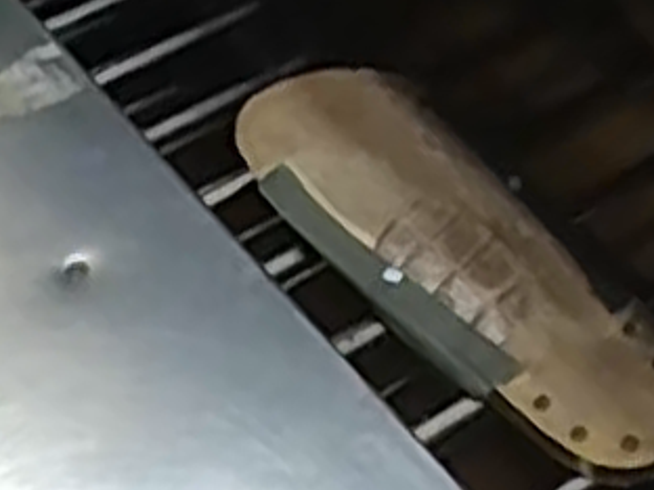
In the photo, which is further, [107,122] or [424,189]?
[107,122]

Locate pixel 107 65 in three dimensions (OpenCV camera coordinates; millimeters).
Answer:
(-128, -105, 863)

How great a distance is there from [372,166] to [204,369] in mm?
133

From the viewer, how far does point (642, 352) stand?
0.604 meters

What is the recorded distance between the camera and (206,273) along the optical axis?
0.662 metres

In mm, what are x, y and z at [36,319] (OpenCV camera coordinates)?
(-128, 33, 655)

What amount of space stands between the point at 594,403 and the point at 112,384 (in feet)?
0.671

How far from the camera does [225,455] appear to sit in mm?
584

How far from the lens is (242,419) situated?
0.596 metres

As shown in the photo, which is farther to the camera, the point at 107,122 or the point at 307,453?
the point at 107,122

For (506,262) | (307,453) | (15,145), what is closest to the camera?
(307,453)

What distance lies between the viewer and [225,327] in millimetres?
637

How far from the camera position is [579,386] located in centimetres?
60.0

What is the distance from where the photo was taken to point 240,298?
64.9 centimetres

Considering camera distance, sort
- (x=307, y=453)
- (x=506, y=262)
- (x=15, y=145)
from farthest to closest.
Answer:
(x=15, y=145) → (x=506, y=262) → (x=307, y=453)

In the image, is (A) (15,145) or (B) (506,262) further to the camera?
(A) (15,145)

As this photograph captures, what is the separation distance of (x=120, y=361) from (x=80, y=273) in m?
0.060

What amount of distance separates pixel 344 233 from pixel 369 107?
0.222ft

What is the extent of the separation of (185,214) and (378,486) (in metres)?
0.190

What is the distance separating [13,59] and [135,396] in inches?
10.28

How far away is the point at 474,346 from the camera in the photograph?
24.30 inches

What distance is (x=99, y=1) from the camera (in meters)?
0.923

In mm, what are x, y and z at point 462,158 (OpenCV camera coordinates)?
(64, -41, 676)
